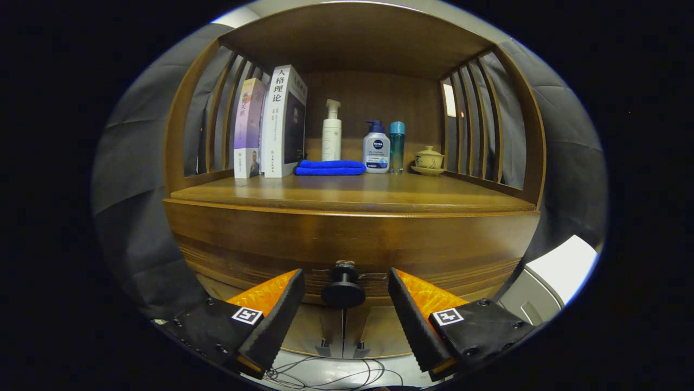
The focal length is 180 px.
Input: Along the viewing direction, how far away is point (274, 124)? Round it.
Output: 10 in
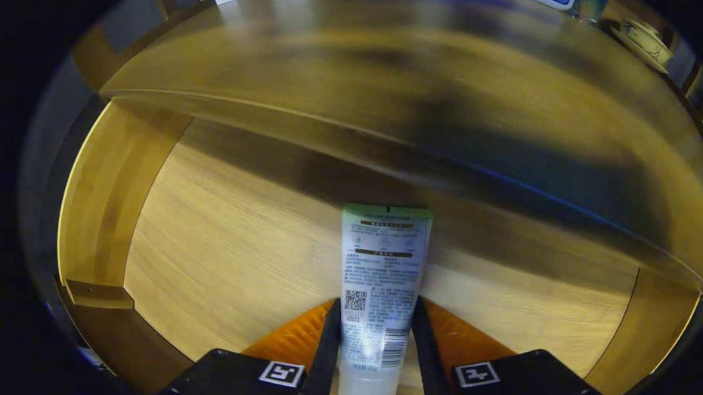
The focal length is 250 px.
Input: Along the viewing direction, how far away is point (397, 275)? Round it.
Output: 5 in
